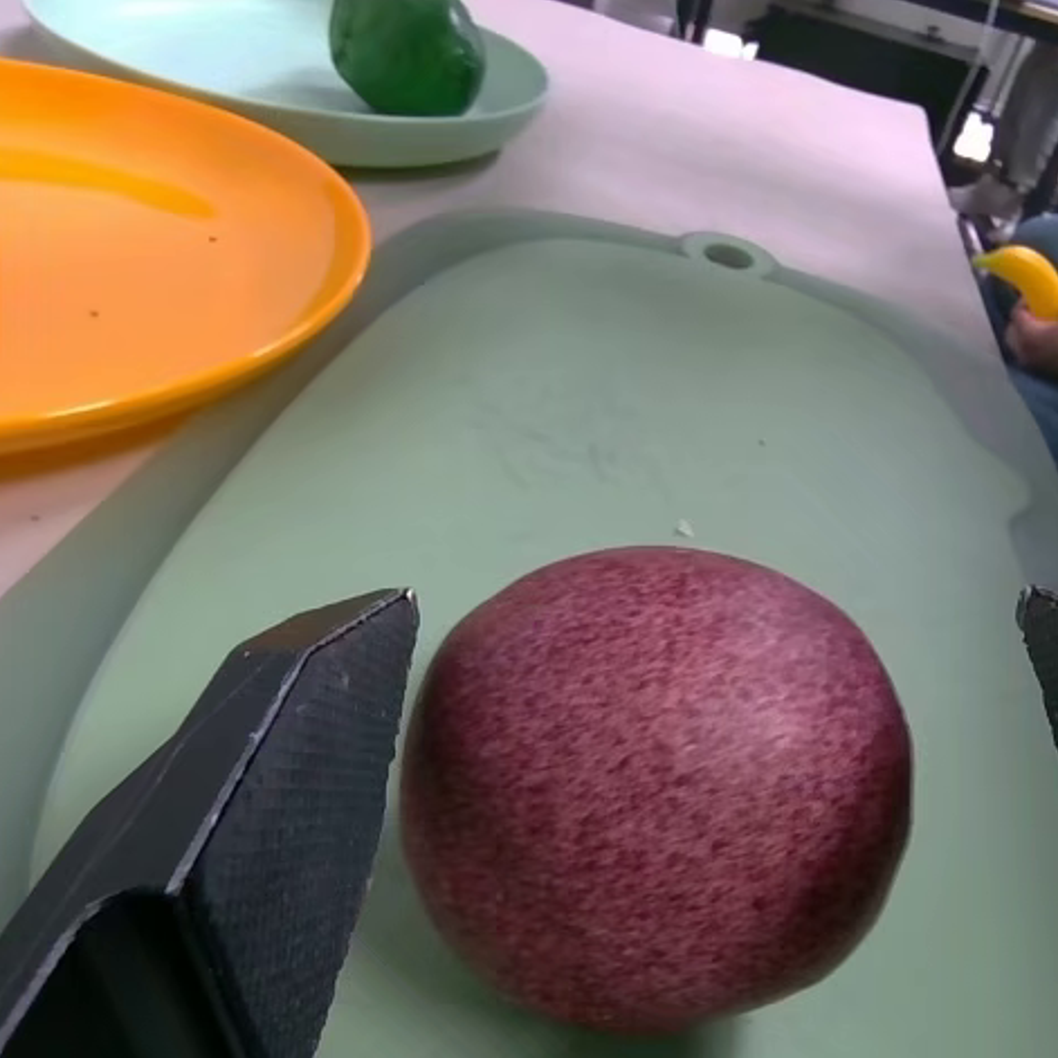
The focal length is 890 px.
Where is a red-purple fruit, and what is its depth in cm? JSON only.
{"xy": [657, 778], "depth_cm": 8.6}
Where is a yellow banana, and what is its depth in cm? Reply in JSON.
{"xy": [1016, 266], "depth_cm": 87.5}
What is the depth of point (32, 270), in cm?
21.9
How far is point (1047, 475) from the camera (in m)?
0.257
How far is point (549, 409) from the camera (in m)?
0.219
